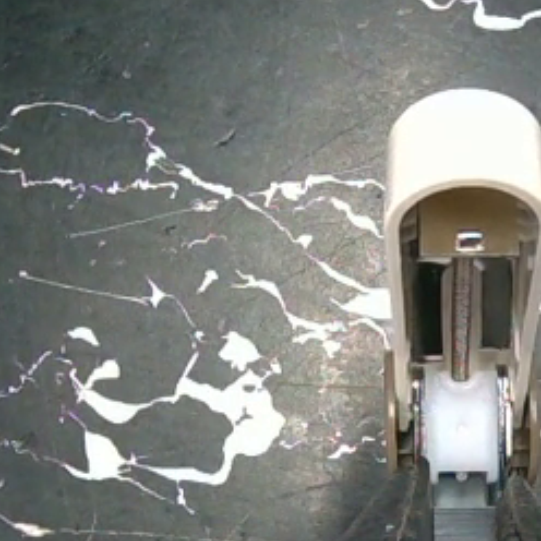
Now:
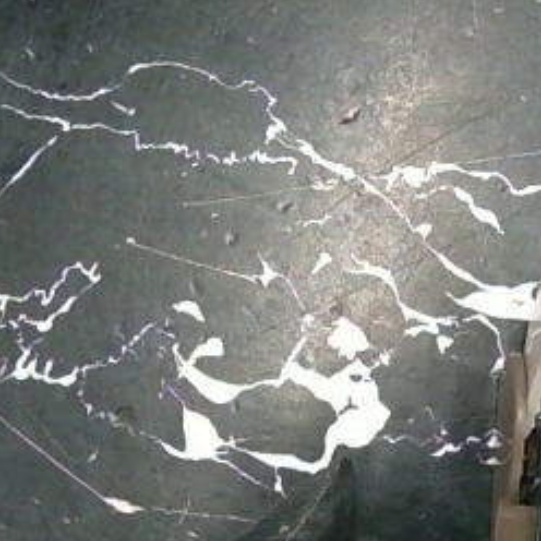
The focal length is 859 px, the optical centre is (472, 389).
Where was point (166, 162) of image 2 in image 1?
[53, 196]
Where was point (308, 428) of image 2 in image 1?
[206, 441]
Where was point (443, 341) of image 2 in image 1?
[331, 346]
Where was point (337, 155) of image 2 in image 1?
[215, 177]
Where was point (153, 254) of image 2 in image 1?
[46, 285]
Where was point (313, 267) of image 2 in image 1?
[200, 285]
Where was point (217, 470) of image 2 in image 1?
[120, 488]
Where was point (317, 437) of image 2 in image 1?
[215, 448]
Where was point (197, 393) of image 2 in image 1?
[96, 415]
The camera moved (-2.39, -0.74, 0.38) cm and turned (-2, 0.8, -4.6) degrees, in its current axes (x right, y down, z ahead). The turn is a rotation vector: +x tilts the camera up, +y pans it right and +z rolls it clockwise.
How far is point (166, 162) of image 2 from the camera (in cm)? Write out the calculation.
Same point in image 1: (53, 196)
Lens distortion: small
Corrected for the turn = (53, 196) rotated by (2, -0.8, 4.6) degrees = (52, 129)
Shift in x = 52 - 166 = -114 px
Pixels from centre = 52 - 472 = -420 px
Depth = (focal length * move right - pixels from centre * move ahead) / shift = (859 * (-2.39) - (-420) * 0.38) / (-114) = (-2053.01 - (-159.6)) / (-114) = -1893.41 / (-114) = 16.6 cm
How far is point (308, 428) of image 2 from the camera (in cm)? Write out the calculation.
Same point in image 1: (206, 441)
Lens distortion: small
Corrected for the turn = (206, 441) rotated by (2, -0.8, 4.6) degrees = (191, 389)
Shift in x = 191 - 308 = -117 px
Pixels from centre = 191 - 472 = -281 px
Depth = (focal length * move right - pixels from centre * move ahead) / shift = (859 * (-2.39) - (-281) * 0.38) / (-117) = (-2053.01 - (-106.78)) / (-117) = -1946.23 / (-117) = 16.6 cm
